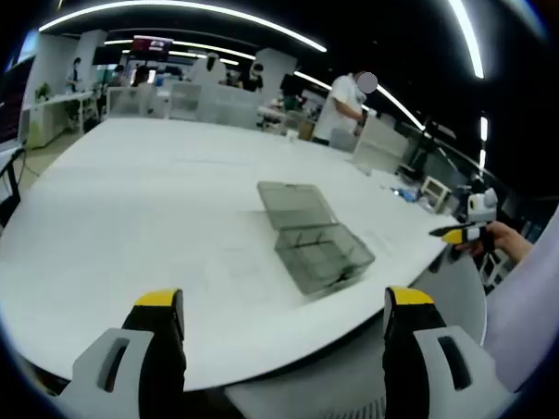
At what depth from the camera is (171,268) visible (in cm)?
24.6

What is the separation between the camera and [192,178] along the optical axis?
1.545ft

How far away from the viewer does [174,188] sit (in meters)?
0.412

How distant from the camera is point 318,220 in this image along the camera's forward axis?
0.413 m

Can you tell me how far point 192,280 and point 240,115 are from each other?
133.8cm

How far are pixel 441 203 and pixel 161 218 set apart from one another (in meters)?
1.531

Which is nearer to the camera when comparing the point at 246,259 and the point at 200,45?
the point at 246,259

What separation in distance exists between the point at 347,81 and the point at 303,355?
1931mm

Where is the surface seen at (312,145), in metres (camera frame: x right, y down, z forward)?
(0.240, -0.466, 1.375)

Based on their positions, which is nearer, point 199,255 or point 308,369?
point 308,369

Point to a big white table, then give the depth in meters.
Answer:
[143,222], 0.293 meters

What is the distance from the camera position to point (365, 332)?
261 millimetres

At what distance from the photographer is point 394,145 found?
54.22 inches

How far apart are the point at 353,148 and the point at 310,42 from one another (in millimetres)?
2914

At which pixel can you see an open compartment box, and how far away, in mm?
[312, 239], 390 mm

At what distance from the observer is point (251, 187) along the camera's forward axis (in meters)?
0.530

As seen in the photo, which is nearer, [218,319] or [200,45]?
[218,319]

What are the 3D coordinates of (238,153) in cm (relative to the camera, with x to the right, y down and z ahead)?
(-16.3, -22.2, 74.5)

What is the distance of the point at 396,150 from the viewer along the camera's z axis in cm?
142.2
